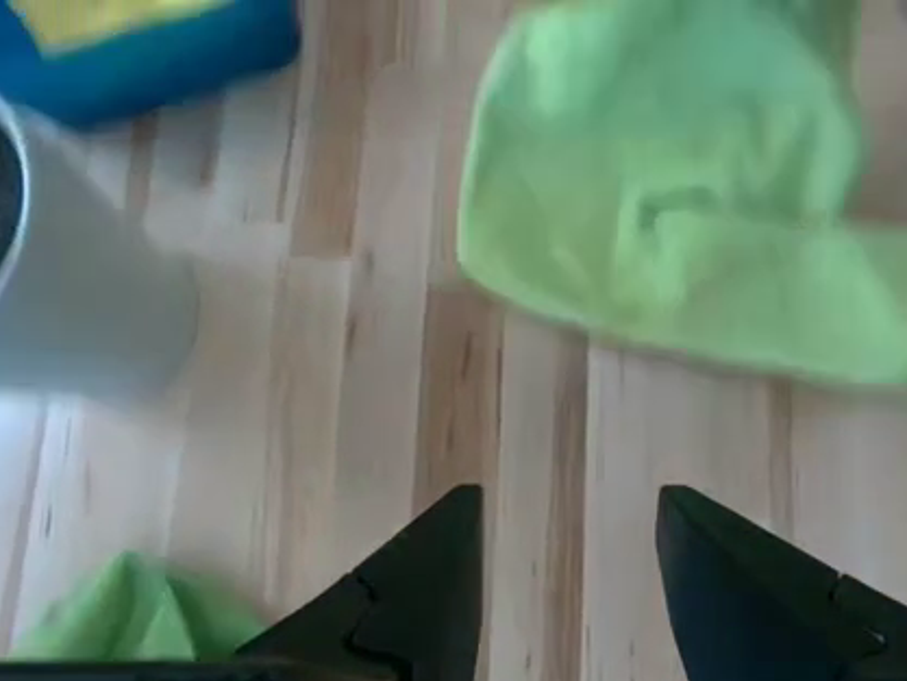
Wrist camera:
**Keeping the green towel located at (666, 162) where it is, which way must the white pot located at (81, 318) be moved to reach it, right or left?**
right

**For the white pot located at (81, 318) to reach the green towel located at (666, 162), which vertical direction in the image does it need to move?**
up

